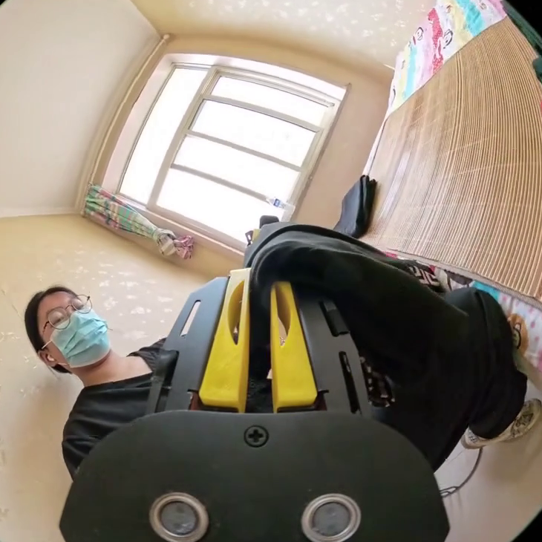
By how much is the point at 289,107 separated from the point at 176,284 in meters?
2.180

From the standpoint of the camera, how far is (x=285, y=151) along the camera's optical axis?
6.400 ft

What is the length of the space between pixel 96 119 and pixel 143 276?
211.1cm

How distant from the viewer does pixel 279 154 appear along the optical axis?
1.960 metres

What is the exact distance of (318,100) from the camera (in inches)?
70.67

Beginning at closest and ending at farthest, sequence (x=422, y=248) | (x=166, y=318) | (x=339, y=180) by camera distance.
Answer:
(x=422, y=248) < (x=166, y=318) < (x=339, y=180)

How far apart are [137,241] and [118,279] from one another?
88.3cm

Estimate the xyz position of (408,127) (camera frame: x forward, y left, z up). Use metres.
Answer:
(0.757, -0.700, 0.709)

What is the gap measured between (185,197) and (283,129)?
1.311 m

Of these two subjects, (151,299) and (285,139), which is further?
(285,139)

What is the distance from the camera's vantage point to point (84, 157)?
161.1 cm

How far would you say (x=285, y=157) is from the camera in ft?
6.435

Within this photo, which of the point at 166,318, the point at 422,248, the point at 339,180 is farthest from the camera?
the point at 339,180

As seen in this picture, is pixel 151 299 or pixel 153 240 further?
pixel 153 240

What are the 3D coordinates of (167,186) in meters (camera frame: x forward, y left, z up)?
(2.095, 1.188, 0.991)

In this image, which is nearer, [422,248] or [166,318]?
[422,248]

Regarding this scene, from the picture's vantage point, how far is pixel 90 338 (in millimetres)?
395

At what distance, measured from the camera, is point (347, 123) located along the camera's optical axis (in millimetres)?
1618

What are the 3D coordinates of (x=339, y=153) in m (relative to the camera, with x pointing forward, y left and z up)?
(1.696, -0.653, 1.086)

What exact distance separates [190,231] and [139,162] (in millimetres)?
1265

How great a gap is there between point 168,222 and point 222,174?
77.3 cm

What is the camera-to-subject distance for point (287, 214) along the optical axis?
1933 millimetres

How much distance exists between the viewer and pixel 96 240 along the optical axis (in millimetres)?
1559
